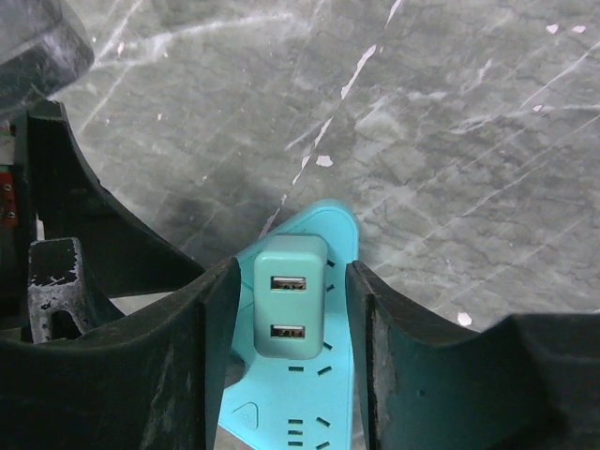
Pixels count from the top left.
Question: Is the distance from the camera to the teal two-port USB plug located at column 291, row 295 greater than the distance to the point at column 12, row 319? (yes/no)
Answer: Yes.

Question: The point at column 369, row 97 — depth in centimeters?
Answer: 19.1 centimeters.

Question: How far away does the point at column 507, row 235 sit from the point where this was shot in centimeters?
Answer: 18.3 centimeters.

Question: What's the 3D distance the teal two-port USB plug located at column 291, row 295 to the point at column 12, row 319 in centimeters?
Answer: 8.8 centimeters.

